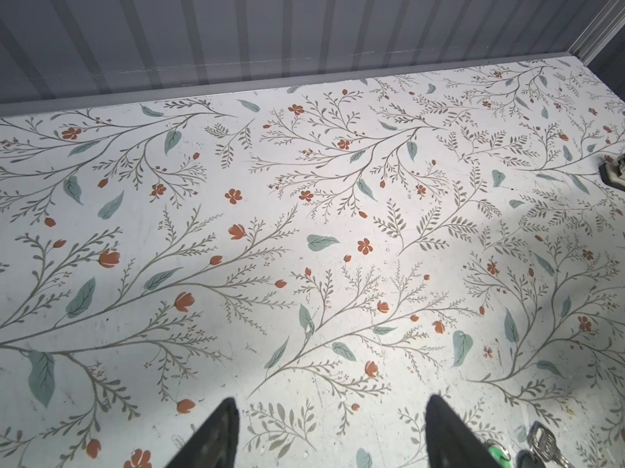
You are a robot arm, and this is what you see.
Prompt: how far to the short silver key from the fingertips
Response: 250 millimeters

